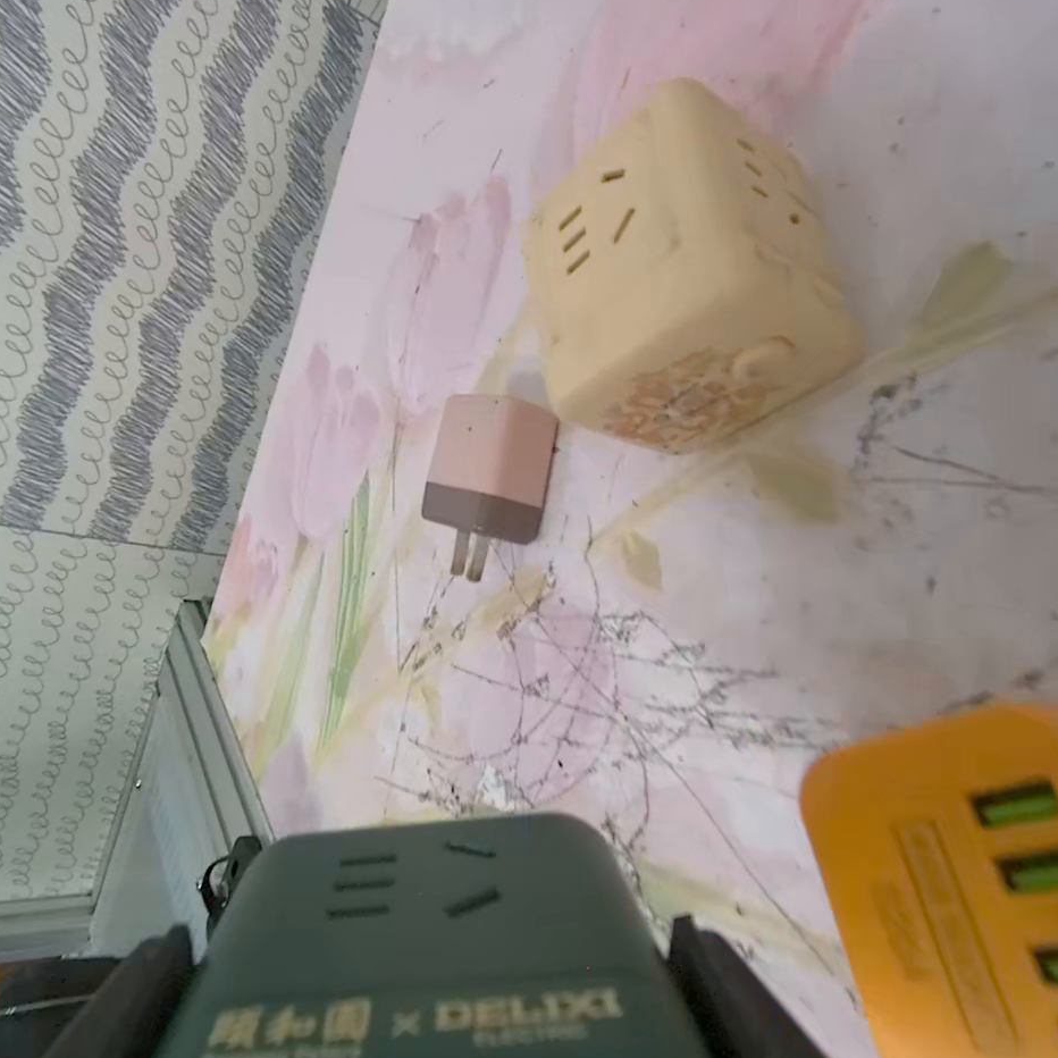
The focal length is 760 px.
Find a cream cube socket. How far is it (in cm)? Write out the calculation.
Location: (678, 260)
Opposite edges: (539, 316), (816, 217)
Apparent size = sqrt((816 - 539)^2 + (316 - 217)^2) = 294 px
Actual size ≈ 6.8 cm
Depth = focal length * actual size / apparent size = 760 * 6.8 / 294 = 17.6 cm
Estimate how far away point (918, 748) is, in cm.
13.7
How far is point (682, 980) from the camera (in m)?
0.090
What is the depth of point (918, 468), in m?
0.171
